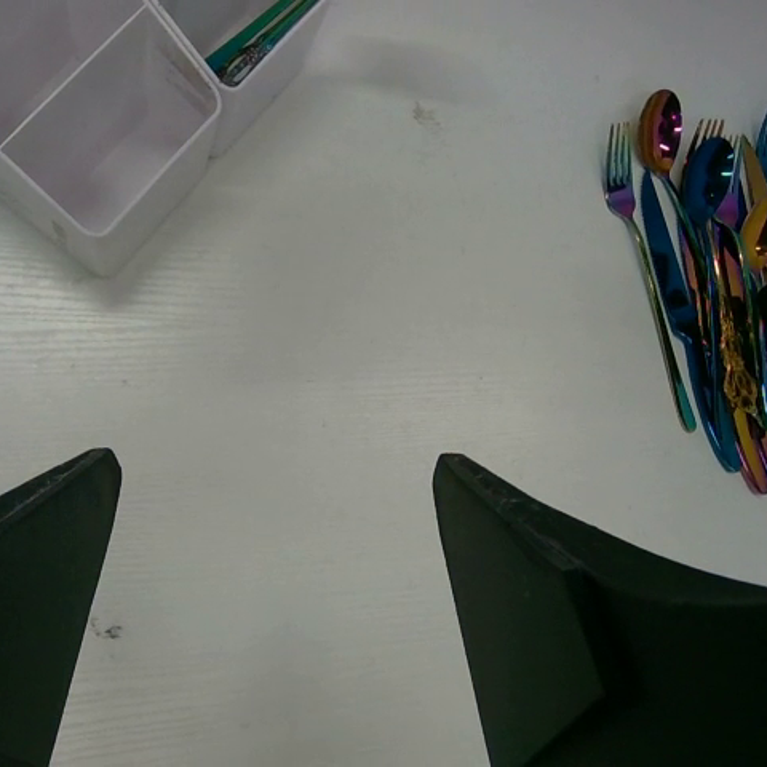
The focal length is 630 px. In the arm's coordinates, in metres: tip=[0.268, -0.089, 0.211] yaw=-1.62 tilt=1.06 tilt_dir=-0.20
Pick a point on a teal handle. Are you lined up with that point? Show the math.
Teal handle: at (261, 39)
Where the gripper would land if it went straight down: (195, 477)
Offset right in the image ~ 0.019 m
Offset up in the image ~ 0.221 m
Image right, in the arm's axes = (cos(yaw), sin(yaw)) = (cos(-1.62), sin(-1.62)) = (-0.049, -0.999)
Image up, in the arm's axes = (-sin(yaw), cos(yaw)) = (0.999, -0.049)
Move = offset right * image right + offset up * image up = 0.019 * (-0.049, -0.999) + 0.221 * (0.999, -0.049) = (0.220, -0.030) m
Goal = tip + move = (0.268, -0.089) + (0.220, -0.030) = (0.488, -0.119) m
Length of the move = sqrt(0.220**2 + (-0.030)**2) = 0.222 m
Lined up (within 0.02 m)? 0.222 >= 0.02, so no
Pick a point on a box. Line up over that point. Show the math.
Box: at (115, 130)
Where the gripper would land if it went straight down: (195, 477)
Offset right in the image ~ -0.051 m
Offset up in the image ~ 0.179 m
Image right, in the arm's axes = (cos(yaw), sin(yaw)) = (cos(-1.62), sin(-1.62)) = (-0.049, -0.999)
Image up, in the arm's axes = (-sin(yaw), cos(yaw)) = (0.999, -0.049)
Move = offset right * image right + offset up * image up = -0.051 * (-0.049, -0.999) + 0.179 * (0.999, -0.049) = (0.181, 0.042) m
Goal = tip + move = (0.268, -0.089) + (0.181, 0.042) = (0.449, -0.047) m
Length of the move = sqrt(0.181**2 + 0.042**2) = 0.186 m
Lined up already (within 0.02 m)? 0.186 >= 0.02, so no
